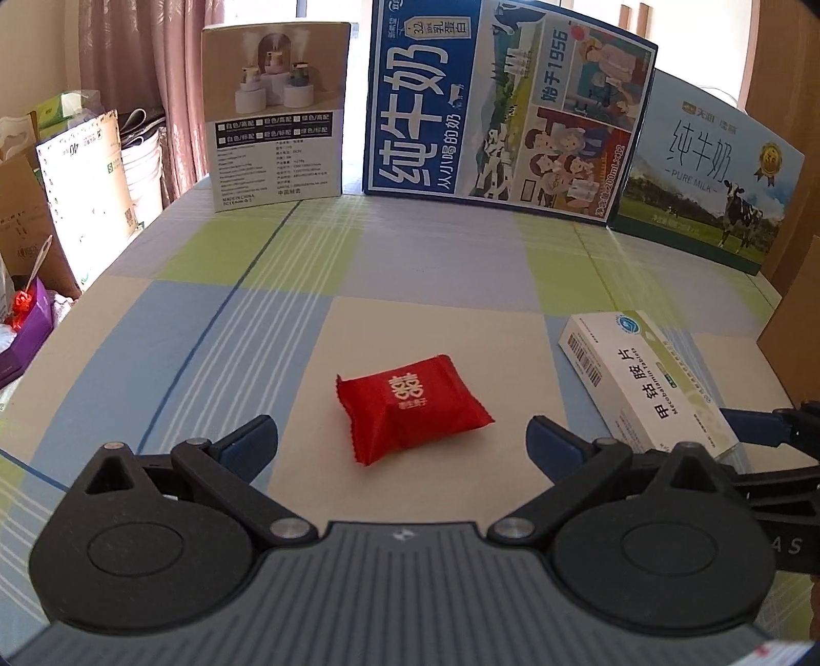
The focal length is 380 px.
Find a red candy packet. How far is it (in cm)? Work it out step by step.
Position in the image: (415, 410)
Edges: (404, 366), (425, 443)
Apparent size = sqrt((425 - 404)^2 + (443 - 366)^2) = 80 px
Real size: about 3.7 cm
Distance from the camera = focal length * real size / apparent size = 380 * 3.7 / 80 = 17.6 cm
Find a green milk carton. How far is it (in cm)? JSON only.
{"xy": [708, 169], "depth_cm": 30.5}
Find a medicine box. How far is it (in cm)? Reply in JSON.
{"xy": [646, 379], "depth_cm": 17.5}
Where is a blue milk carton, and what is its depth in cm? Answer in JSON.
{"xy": [503, 102], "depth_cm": 30.5}
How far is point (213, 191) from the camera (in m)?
0.317
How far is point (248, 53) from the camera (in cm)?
24.2
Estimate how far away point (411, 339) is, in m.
0.229
